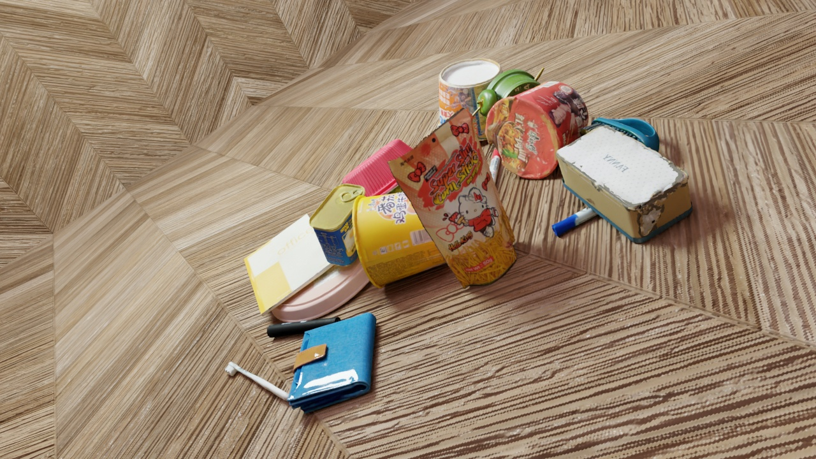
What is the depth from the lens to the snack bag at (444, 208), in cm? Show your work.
Edges: (427, 136), (507, 271)
True size parallel to the image plane: about 19.8 cm
Apparent size = sqrt((507 - 427)^2 + (271 - 136)^2) = 157 px
Focal length: about 580 px
Distance from the camera = focal length * true size / apparent size = 580 * 19.8 / 157 = 73.1 cm
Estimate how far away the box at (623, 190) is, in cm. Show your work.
Edges: (575, 140), (678, 221)
True size parallel to the image plane: about 16.5 cm
Apparent size = sqrt((678 - 575)^2 + (221 - 140)^2) = 131 px
Distance from the camera = focal length * true size / apparent size = 580 * 16.5 / 131 = 73.1 cm
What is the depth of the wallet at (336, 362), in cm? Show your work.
Edges: (372, 314), (290, 405)
True size parallel to the image plane: about 15.6 cm
Apparent size = sqrt((372 - 290)^2 + (405 - 314)^2) = 122 px
Distance from the camera = focal length * true size / apparent size = 580 * 15.6 / 122 = 74.2 cm
